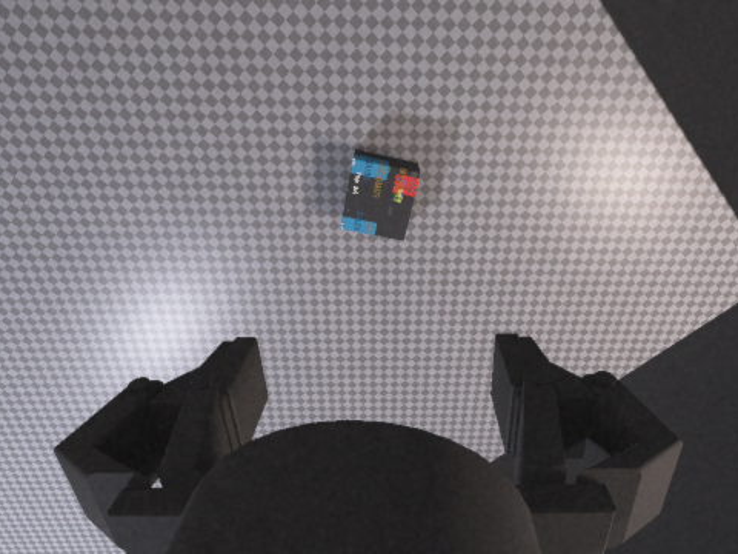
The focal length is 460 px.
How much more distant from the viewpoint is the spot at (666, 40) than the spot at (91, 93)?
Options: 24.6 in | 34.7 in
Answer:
24.6 in
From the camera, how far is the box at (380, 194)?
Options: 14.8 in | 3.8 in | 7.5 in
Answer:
14.8 in
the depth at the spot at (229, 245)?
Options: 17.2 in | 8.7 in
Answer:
17.2 in
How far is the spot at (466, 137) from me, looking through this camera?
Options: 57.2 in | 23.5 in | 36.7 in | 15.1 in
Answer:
15.1 in
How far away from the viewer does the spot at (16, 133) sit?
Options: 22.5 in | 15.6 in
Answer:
15.6 in
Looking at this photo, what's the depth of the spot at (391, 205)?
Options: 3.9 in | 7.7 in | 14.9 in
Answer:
14.9 in
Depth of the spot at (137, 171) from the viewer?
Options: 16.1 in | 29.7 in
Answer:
16.1 in
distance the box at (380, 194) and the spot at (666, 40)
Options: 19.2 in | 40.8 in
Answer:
40.8 in
